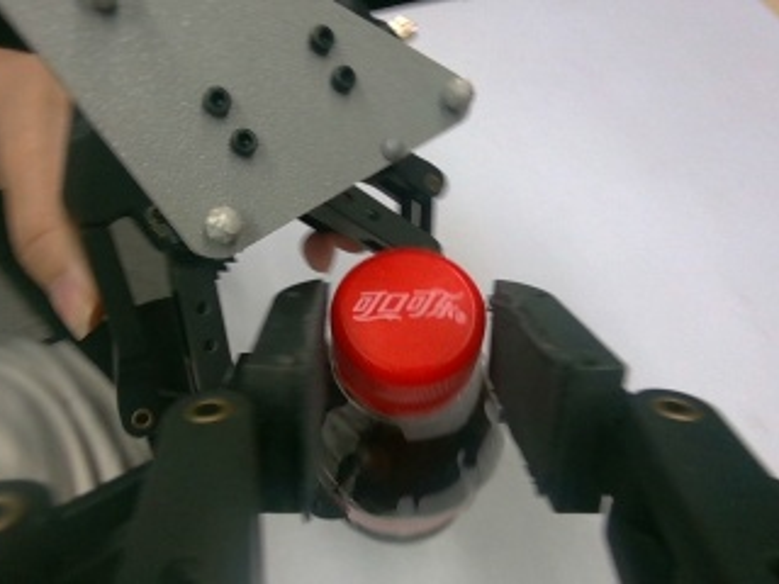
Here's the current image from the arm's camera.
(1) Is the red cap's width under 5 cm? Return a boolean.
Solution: True
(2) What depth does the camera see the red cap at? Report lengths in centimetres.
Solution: ~8.9 cm.
